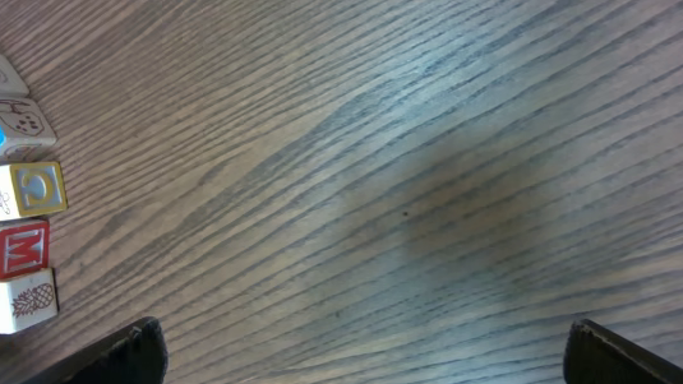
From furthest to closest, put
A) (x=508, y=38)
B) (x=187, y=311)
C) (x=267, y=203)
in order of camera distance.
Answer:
1. (x=187, y=311)
2. (x=267, y=203)
3. (x=508, y=38)

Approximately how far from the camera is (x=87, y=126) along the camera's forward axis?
250mm

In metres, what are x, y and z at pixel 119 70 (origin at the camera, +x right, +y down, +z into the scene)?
(-0.126, -0.069, 0.240)

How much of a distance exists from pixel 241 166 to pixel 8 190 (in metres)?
0.127

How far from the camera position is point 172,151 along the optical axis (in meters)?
0.237

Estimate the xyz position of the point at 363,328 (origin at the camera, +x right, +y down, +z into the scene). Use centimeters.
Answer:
(1.2, 7.2, 21.9)

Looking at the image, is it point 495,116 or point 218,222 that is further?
point 218,222

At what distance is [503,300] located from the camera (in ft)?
0.649

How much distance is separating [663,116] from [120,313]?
30.8cm

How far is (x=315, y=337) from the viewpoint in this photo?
0.227 metres

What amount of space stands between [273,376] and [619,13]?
0.821ft

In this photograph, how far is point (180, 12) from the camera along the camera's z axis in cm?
22.6

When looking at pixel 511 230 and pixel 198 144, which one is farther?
pixel 198 144

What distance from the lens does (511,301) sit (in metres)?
0.197

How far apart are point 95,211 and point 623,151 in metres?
0.286

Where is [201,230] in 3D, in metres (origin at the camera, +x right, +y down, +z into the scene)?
(-0.079, 0.022, 0.238)

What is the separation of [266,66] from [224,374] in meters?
0.177

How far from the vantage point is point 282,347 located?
0.233 metres

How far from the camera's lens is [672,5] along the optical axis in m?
0.165

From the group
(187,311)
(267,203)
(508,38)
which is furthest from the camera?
(187,311)

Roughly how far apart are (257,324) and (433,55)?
17.1 centimetres

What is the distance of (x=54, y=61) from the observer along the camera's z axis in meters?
0.251

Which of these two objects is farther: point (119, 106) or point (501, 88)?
point (119, 106)
